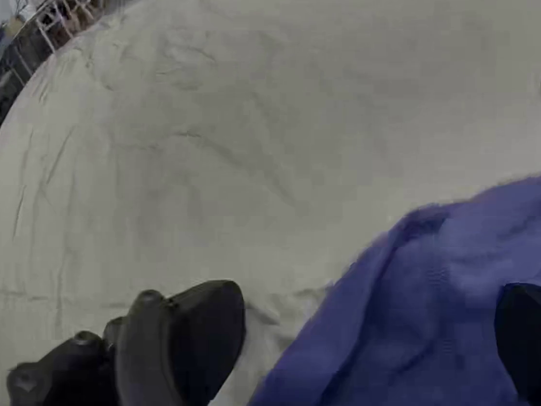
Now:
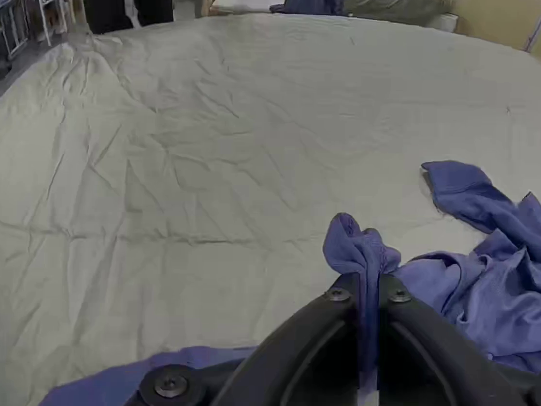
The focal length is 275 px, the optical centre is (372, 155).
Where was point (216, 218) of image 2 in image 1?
[167, 247]
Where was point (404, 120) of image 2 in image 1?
[487, 13]
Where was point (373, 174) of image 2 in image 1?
[469, 102]
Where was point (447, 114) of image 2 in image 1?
out of view
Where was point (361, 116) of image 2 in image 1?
[417, 13]
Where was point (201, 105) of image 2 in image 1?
[166, 55]
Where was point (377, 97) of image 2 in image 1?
out of view
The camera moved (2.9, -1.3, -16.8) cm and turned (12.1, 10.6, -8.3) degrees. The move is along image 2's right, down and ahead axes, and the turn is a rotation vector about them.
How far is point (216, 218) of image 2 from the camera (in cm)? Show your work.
Same point in image 1: (167, 247)
Lens distortion: too large to triangulate
Estimated depth ~ 24.7 cm
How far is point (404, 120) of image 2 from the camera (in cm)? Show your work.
Same point in image 1: (487, 13)
Lens distortion: too large to triangulate
Estimated depth ~ 43.5 cm
